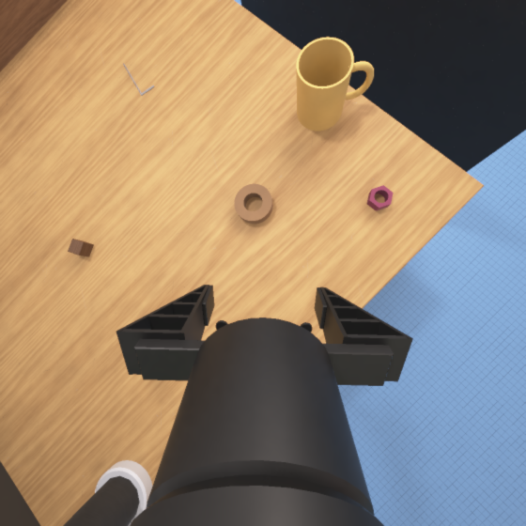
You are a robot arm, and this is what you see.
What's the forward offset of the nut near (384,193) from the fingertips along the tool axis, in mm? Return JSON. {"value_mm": 275}
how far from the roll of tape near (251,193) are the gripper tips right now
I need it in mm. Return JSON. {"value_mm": 296}
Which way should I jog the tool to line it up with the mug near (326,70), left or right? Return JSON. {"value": "right"}
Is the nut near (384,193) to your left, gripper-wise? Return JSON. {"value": false}
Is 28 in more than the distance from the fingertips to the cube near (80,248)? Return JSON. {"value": true}
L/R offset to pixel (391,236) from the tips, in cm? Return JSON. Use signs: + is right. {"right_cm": 19.8}
